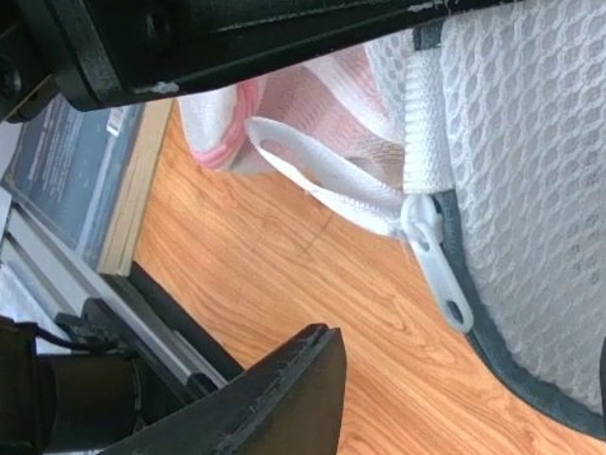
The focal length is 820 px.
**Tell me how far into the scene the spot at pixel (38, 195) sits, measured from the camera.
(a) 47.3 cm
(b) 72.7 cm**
b

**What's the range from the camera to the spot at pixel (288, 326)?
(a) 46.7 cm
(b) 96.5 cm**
a

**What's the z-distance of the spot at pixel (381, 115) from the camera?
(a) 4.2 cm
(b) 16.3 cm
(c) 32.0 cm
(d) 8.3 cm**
c

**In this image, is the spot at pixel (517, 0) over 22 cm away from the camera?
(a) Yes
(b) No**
b

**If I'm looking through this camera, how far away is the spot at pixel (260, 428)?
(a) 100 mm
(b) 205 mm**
a

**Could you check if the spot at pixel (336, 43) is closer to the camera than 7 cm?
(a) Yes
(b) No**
b

